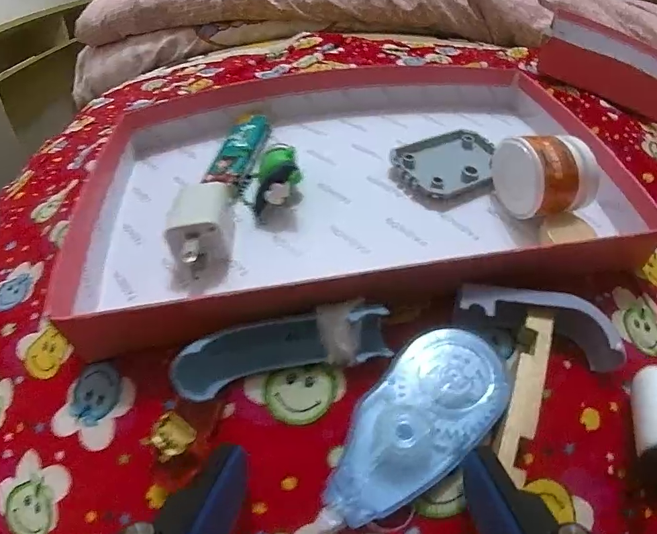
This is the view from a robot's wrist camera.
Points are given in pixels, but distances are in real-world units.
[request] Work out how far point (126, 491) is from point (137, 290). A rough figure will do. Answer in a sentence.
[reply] It comes to 90 mm.
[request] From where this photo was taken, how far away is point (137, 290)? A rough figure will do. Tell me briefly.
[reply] Looks like 175 mm.
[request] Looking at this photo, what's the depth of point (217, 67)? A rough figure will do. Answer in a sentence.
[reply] Its depth is about 470 mm.
